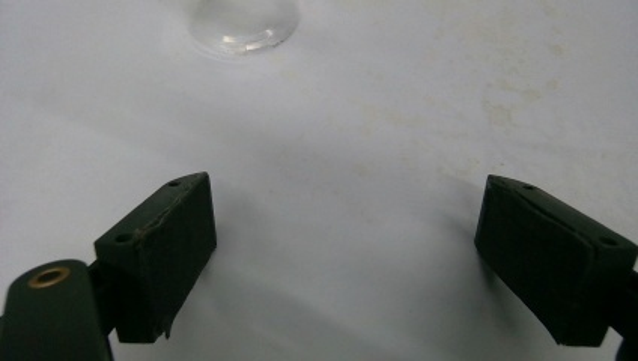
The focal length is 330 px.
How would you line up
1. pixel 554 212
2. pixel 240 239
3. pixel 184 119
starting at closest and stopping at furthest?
pixel 554 212
pixel 240 239
pixel 184 119

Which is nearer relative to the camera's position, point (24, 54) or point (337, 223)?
point (337, 223)

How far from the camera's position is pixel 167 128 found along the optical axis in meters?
0.118

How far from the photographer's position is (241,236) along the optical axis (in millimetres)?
100

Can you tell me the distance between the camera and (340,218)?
4.06 inches

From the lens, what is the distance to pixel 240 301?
0.300 feet

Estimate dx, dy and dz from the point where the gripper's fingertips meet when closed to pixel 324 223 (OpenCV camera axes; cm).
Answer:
(-0.7, 0.5, -1.0)

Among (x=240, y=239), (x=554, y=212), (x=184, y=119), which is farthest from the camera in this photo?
(x=184, y=119)

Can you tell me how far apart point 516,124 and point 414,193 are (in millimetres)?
52

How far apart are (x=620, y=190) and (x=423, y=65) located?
8.1 cm

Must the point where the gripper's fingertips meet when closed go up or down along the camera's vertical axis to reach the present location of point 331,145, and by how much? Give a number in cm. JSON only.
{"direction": "up", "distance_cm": 2.1}

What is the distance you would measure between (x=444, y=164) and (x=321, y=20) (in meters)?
0.086

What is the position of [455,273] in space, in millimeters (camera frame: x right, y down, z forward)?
(41, 27, 96)

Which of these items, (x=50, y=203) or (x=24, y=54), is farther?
(x=24, y=54)

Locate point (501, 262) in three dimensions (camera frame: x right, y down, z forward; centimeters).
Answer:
(4.5, 2.0, 8.0)

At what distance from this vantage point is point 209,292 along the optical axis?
9.2cm

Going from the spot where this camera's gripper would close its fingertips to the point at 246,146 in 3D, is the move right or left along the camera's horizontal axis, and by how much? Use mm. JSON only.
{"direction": "left", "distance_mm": 34}

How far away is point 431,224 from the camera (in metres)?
0.103

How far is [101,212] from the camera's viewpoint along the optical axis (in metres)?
0.103

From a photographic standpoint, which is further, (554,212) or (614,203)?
(614,203)

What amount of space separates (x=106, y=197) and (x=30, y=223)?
23 mm

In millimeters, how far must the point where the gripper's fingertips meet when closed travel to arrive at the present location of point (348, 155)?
17

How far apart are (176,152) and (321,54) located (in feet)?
0.229

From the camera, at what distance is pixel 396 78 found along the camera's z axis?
13.1cm

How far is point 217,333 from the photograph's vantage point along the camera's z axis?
8.8 centimetres

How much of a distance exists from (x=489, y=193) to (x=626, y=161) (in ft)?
0.241

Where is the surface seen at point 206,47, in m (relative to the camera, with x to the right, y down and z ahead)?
(-0.047, -0.056, 0.137)
